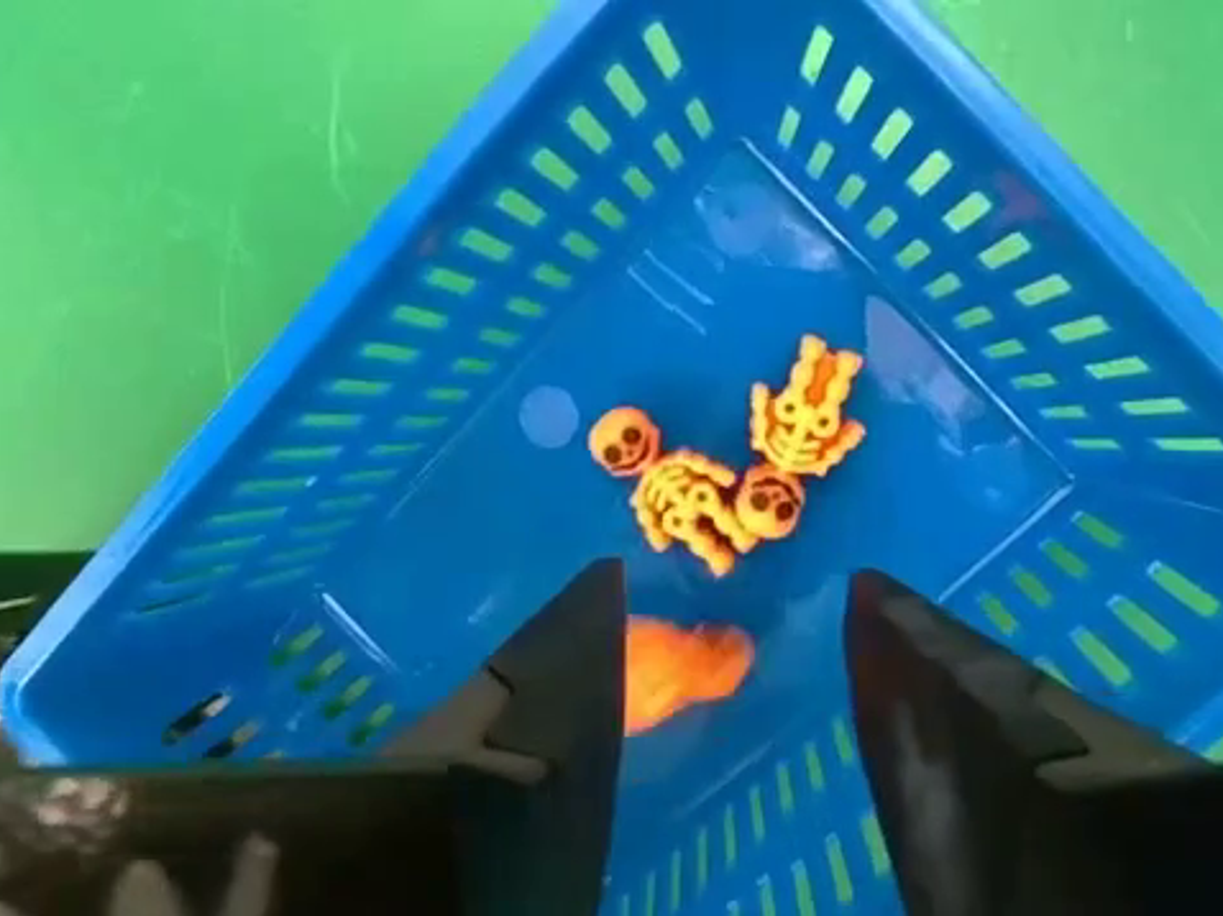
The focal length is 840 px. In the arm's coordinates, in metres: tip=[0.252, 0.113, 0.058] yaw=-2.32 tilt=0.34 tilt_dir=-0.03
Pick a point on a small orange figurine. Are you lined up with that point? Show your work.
Small orange figurine: at (802, 436)
Spot straight below the gripper: (762, 552)
Error right in the image ≈ 0.007 m
Error up in the image ≈ 0.020 m
Image right, in the arm's axes = (cos(yaw), sin(yaw)) = (cos(-2.32), sin(-2.32)) = (-0.681, -0.732)
Image up, in the arm's axes = (-sin(yaw), cos(yaw)) = (0.732, -0.681)
Move = error right × image right + error up × image up = 0.007 × (-0.681, -0.732) + 0.020 × (0.732, -0.681) = (0.010, -0.019) m
New position = tip + move = (0.252, 0.113) + (0.010, -0.019) = (0.262, 0.094) m
Distance to move = √(0.010² + (-0.019)²) = 0.021 m
Lined up (within 0.02 m)? 0.021 ≥ 0.02, so no
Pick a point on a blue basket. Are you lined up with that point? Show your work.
Blue basket: at (735, 177)
Spot straight below the gripper: (762, 552)
Error right in the image ≈ -0.005 m
Error up in the image ≈ 0.062 m
Image right, in the arm's axes = (cos(yaw), sin(yaw)) = (cos(-2.32), sin(-2.32)) = (-0.681, -0.732)
Image up, in the arm's axes = (-sin(yaw), cos(yaw)) = (0.732, -0.681)
Move = error right × image right + error up × image up = -0.005 × (-0.681, -0.732) + 0.062 × (0.732, -0.681) = (0.049, -0.039) m
New position = tip + move = (0.252, 0.113) + (0.049, -0.039) = (0.301, 0.074) m
Distance to move = √(0.049² + (-0.039)²) = 0.063 m
Lined up (within 0.02 m)? 0.063 ≥ 0.02, so no
